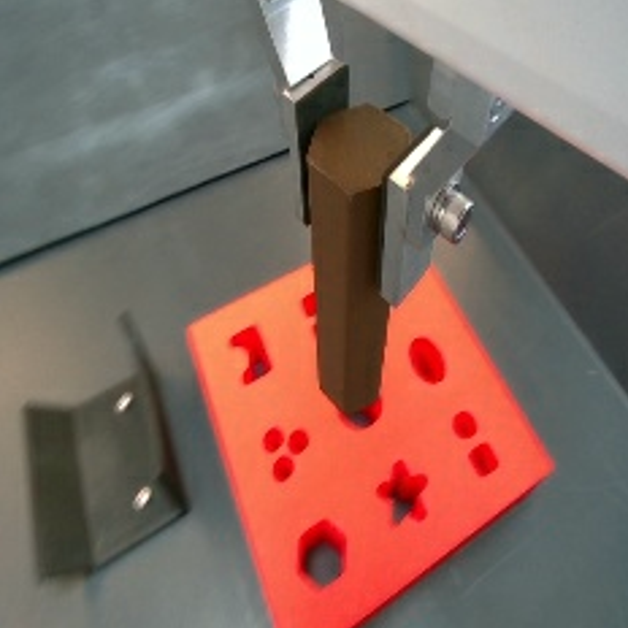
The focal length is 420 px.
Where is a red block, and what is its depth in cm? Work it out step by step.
Position in the image: (339, 515)
Endpoints: (236, 500), (493, 371)
Size in pixels = √((493 − 236)² + (500 − 371)²) = 288 px
Physical size ≈ 22.8 cm
Depth = focal length × physical size / size in pixels = 420 × 22.8 / 288 = 33.2 cm
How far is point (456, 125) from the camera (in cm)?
10.7
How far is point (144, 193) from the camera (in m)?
0.504
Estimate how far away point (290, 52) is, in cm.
12.3
